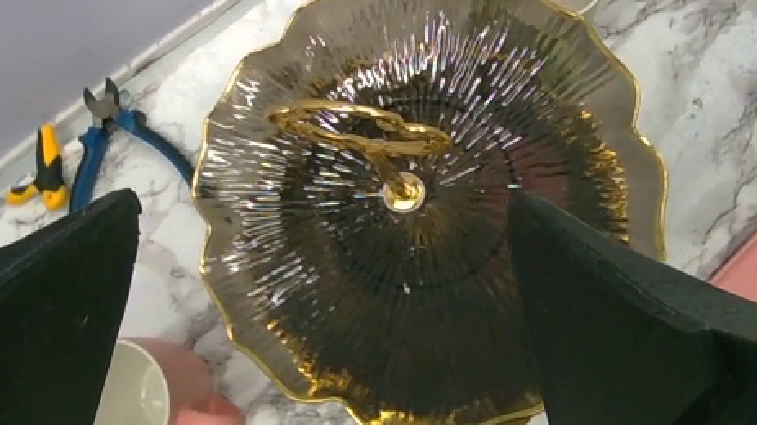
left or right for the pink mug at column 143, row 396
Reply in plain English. From the hand's current position, the pink mug at column 143, row 396 is to the left.
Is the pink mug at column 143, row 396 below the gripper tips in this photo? Yes.
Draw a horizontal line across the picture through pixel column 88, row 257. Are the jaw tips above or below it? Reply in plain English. In the picture, the jaw tips are above pixel column 88, row 257.
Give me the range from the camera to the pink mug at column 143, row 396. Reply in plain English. By my estimate, the pink mug at column 143, row 396 is 44.6 centimeters from the camera.
